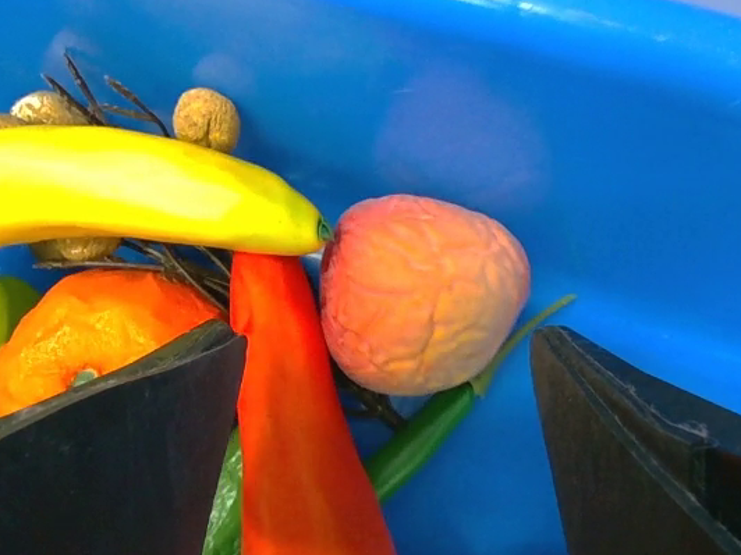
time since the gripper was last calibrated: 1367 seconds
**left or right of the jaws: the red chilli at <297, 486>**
left

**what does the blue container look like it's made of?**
it looks like smooth, shiny plastic.

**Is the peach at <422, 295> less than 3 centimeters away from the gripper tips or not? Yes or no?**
yes

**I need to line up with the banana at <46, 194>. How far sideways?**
9.1 centimeters left

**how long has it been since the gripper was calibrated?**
it's been 1367 seconds since the last calibration.

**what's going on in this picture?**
a gripper with two dark fingers is reaching into a blue container holding a mix of fruit and vegetable shaped items in yellow, red, orange and green.

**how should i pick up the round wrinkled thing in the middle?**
close the fingers gently around its sides so you don't squash it or damage its wrinkled skin.

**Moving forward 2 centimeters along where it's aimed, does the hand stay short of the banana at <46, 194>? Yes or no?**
yes

